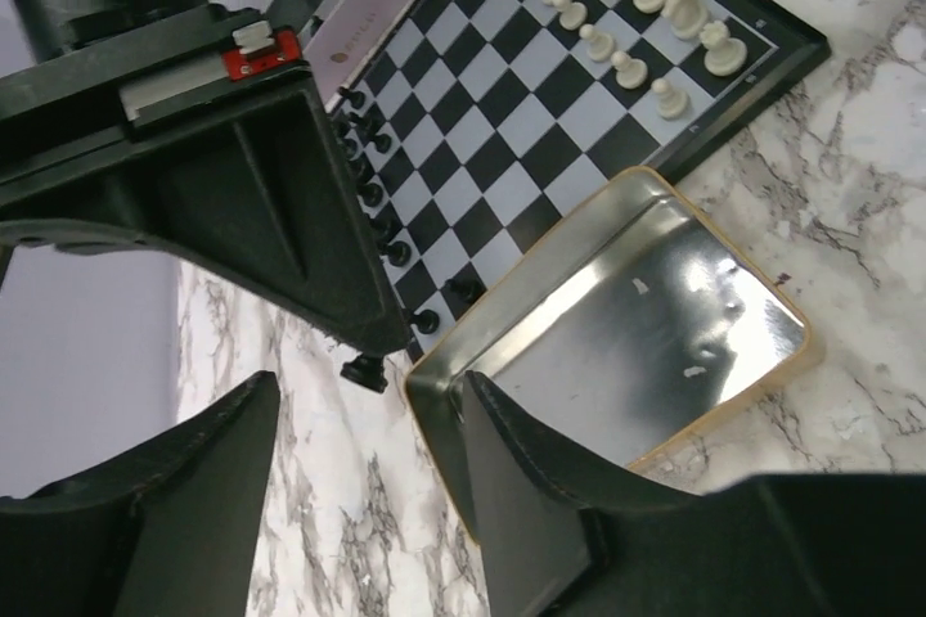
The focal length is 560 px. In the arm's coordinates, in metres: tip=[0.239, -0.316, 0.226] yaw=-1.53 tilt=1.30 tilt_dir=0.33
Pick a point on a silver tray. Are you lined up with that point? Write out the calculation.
Silver tray: at (634, 330)
Going straight down, the gripper lands at: (663, 433)
Offset right in the picture ≈ -0.007 m
Offset up in the picture ≈ 0.055 m
Picture right, in the arm's axes = (cos(yaw), sin(yaw)) = (cos(-1.53), sin(-1.53)) = (0.041, -0.999)
Picture up, in the arm's axes = (-sin(yaw), cos(yaw)) = (0.999, 0.041)
Move = offset right × picture right + offset up × picture up = -0.007 × (0.041, -0.999) + 0.055 × (0.999, 0.041) = (0.055, 0.009) m
Goal = tip + move = (0.239, -0.316) + (0.055, 0.009) = (0.294, -0.307) m
Length of the move = √(0.055² + 0.009²) = 0.056 m
Lined up (within 0.02 m)? 0.056 ≥ 0.02, so no
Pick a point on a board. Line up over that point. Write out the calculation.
Board: at (513, 122)
Going straight down, the gripper lands at: (663, 433)
Offset right in the picture ≈ -0.056 m
Offset up in the picture ≈ 0.203 m
Picture right, in the arm's axes = (cos(yaw), sin(yaw)) = (cos(-1.53), sin(-1.53)) = (0.041, -0.999)
Picture up, in the arm's axes = (-sin(yaw), cos(yaw)) = (0.999, 0.041)
Move = offset right × picture right + offset up × picture up = -0.056 × (0.041, -0.999) + 0.203 × (0.999, 0.041) = (0.201, 0.064) m
Goal = tip + move = (0.239, -0.316) + (0.201, 0.064) = (0.440, -0.252) m
Length of the move = √(0.201² + 0.064²) = 0.211 m
Lined up before the move (within 0.02 m)? 0.211 ≥ 0.02, so no
